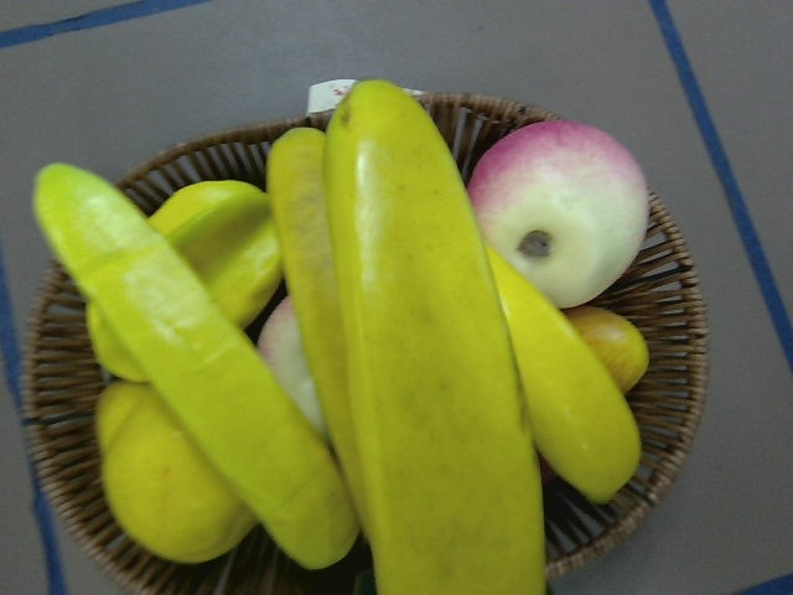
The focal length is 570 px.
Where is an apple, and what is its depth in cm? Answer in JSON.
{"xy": [558, 191], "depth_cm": 22.7}
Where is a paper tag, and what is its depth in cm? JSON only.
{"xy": [326, 93], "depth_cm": 32.2}
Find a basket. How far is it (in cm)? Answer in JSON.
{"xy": [657, 294], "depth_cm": 28.2}
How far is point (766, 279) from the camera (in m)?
0.318
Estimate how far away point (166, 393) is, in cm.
18.8
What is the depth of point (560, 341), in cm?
20.1
